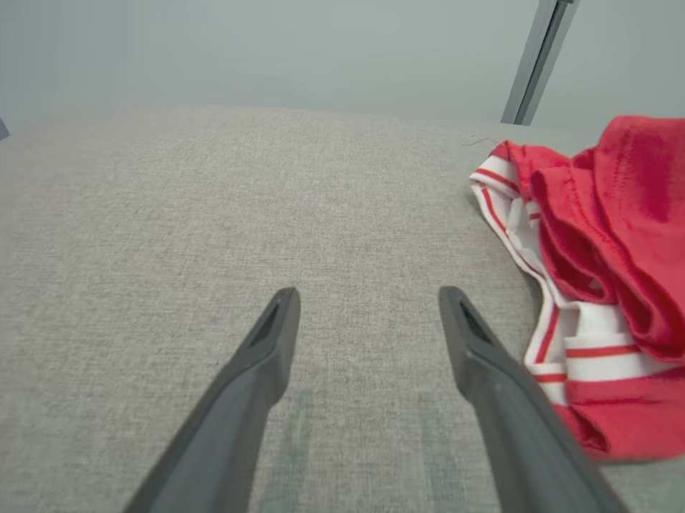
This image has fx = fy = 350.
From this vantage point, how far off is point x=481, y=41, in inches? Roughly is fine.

about 20 in

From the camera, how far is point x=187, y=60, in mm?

about 549 mm

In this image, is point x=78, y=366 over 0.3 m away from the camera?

no

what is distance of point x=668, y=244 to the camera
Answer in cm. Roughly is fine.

about 15 cm

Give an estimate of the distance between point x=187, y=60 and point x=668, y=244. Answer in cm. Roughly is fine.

about 63 cm

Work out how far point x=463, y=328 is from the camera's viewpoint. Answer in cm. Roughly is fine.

about 8 cm

